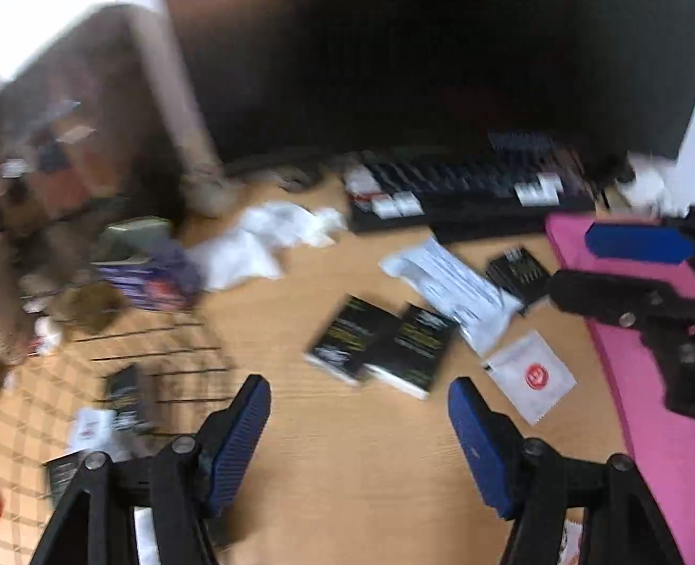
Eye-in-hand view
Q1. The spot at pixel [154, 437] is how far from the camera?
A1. 0.207m.

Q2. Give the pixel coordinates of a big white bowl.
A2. I'd need a view that shows the big white bowl, and this one doesn't.

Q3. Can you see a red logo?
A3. Yes.

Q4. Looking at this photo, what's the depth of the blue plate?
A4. I can't answer that: there isn't a blue plate in the photo.

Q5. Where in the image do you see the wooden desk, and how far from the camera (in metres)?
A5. [361, 491], 0.178m

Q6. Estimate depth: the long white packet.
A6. 0.242m.

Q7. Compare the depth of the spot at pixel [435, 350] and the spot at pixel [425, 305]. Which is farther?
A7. The spot at pixel [425, 305].

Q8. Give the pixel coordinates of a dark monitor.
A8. [440, 40]

